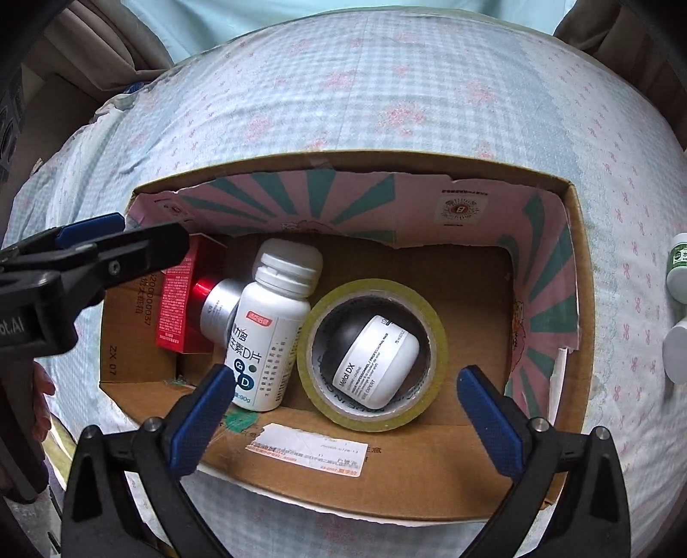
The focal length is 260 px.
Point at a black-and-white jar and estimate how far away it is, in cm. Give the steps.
Pixel: (373, 358)
Edges: (345, 393), (391, 321)
Apparent size = sqrt((391 - 345)^2 + (393 - 321)^2) = 85 px
Actual size ≈ 5.1 cm
Distance = focal length * actual size / apparent size = 260 * 5.1 / 85 = 15.6 cm
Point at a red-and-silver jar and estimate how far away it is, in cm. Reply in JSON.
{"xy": [214, 298], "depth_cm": 17.3}
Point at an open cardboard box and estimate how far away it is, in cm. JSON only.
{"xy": [429, 468], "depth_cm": 11.4}
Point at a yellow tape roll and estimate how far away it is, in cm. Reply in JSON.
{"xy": [371, 414], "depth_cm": 15.1}
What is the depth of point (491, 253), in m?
0.180
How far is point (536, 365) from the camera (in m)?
0.118
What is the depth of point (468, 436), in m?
0.143
